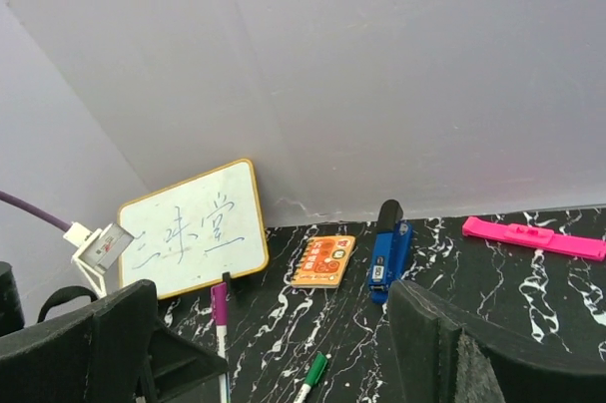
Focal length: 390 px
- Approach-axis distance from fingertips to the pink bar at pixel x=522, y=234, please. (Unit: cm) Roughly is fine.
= 23
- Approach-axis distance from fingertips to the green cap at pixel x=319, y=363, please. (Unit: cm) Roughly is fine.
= 10
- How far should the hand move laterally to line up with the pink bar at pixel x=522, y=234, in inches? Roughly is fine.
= 12 right
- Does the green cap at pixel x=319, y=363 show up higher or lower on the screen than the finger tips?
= lower
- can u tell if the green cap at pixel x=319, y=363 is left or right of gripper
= right
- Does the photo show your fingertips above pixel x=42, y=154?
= no
